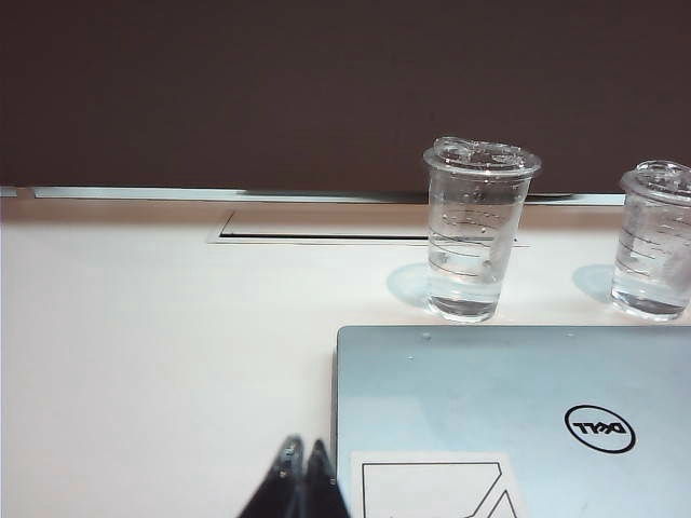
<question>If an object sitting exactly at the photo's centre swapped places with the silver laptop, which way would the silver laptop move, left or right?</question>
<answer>left</answer>
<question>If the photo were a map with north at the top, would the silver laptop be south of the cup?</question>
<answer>yes</answer>
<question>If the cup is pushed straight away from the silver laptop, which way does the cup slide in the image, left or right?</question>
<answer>left</answer>
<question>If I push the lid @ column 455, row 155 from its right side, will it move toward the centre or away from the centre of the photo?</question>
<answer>toward the centre</answer>
